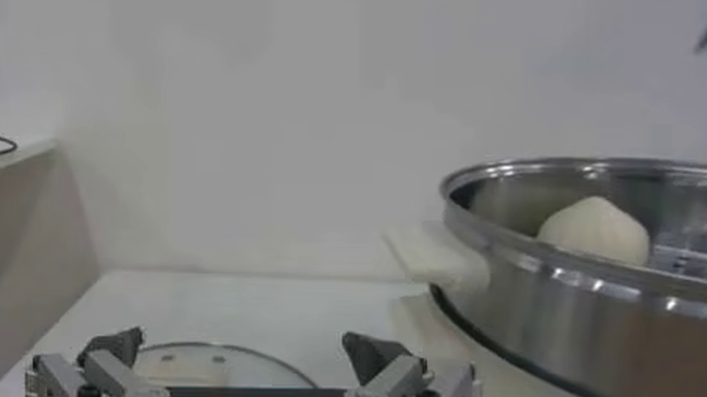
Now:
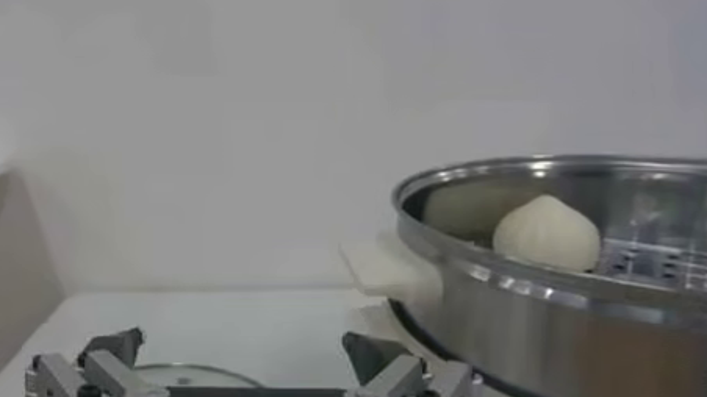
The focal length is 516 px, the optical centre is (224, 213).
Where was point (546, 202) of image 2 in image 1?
[596, 203]
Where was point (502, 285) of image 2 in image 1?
[551, 275]
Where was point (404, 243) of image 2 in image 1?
[450, 231]
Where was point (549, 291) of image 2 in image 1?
[599, 283]
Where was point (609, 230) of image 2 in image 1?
[660, 236]
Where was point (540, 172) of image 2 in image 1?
[591, 174]
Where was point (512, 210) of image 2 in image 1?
[560, 209]
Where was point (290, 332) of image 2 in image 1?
[322, 320]
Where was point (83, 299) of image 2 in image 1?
[120, 275]
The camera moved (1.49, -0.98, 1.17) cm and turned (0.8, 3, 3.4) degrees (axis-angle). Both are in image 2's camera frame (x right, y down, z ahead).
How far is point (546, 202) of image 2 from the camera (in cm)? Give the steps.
Same point in image 1: (596, 203)
Lens distortion: small
With the camera's turn undone = (596, 203) rotated by (-0.8, -3, -3.4) degrees = (555, 190)
Parallax in y = 190 - 202 = -12 px
Pixels from centre = 190 - 213 = -23 px
Depth = (focal length · move down - pixels from centre · move ahead) / parallax = (516 · (-0.98) - (-23) · 1.17) / (-12) = (-505.68 - (-26.91)) / (-12) = -478.77 / (-12) = 39.9 cm
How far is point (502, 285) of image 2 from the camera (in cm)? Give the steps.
Same point in image 1: (551, 275)
Lens distortion: small
With the camera's turn undone = (551, 275) rotated by (-0.8, -3, -3.4) degrees = (518, 262)
Parallax in y = 262 - 285 = -23 px
Pixels from centre = 262 - 213 = 49 px
Depth = (focal length · move down - pixels from centre · move ahead) / parallax = (516 · (-0.98) - 49 · 1.17) / (-23) = (-505.68 - 57.33) / (-23) = -563.01 / (-23) = 24.5 cm
